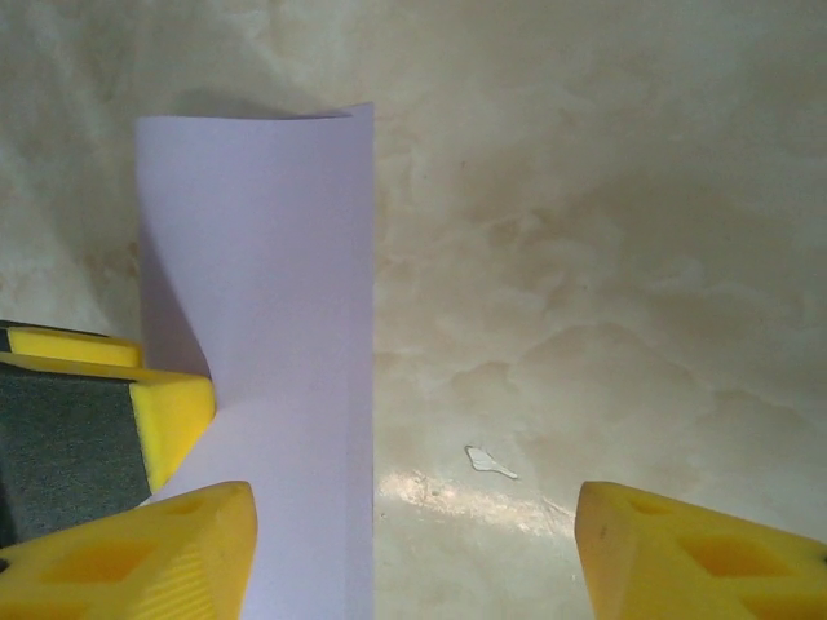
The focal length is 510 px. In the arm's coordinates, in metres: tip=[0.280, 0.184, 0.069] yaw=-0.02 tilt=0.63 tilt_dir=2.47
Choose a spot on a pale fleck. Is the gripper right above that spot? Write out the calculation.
Pale fleck: pixel (483, 461)
Where the gripper would land: (522, 423)
Gap right in the image ≈ -0.012 m
Gap up in the image ≈ -0.013 m
Image right, in the arm's axes = (cos(yaw), sin(yaw)) = (cos(-0.02), sin(-0.02)) = (1.000, -0.020)
Image up, in the arm's axes = (-sin(yaw), cos(yaw)) = (0.020, 1.000)
Move = gap right × image right + gap up × image up = -0.012 × (1.000, -0.020) + (-0.013) × (0.020, 1.000) = (-0.012, -0.013) m
Goal = tip + move = (0.280, 0.184) + (-0.012, -0.013) = (0.268, 0.171) m
Distance to move = √((-0.012)² + (-0.013)²) = 0.018 m
Lined up (within 0.02 m)? 0.018 < 0.02, so yes
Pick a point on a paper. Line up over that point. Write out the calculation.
Paper: pixel (256, 207)
Where the gripper would land: (522, 423)
Gap right in the image ≈ -0.097 m
Gap up in the image ≈ 0.067 m
Image right, in the arm's axes = (cos(yaw), sin(yaw)) = (cos(-0.02), sin(-0.02)) = (1.000, -0.020)
Image up, in the arm's axes = (-sin(yaw), cos(yaw)) = (0.020, 1.000)
Move = gap right × image right + gap up × image up = -0.097 × (1.000, -0.020) + 0.067 × (0.020, 1.000) = (-0.096, 0.069) m
Goal = tip + move = (0.280, 0.184) + (-0.096, 0.069) = (0.184, 0.253) m
Distance to move = √((-0.096)² + 0.069²) = 0.118 m
Lined up before moving (within 0.02 m)? 0.118 ≥ 0.02, so no
